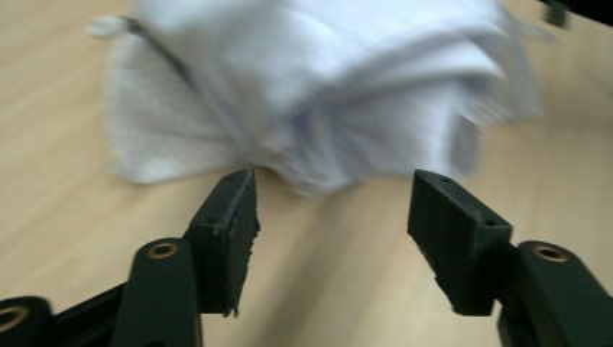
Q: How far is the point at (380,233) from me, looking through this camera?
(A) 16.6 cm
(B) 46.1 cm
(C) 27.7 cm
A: (A)
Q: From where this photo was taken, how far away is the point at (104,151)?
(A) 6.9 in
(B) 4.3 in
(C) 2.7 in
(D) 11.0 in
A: (A)
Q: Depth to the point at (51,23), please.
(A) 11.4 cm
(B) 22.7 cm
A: (B)
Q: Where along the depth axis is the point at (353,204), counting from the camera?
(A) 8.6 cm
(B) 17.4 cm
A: (B)
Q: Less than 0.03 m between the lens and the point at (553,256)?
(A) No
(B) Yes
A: (A)
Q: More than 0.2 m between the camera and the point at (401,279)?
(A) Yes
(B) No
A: (B)
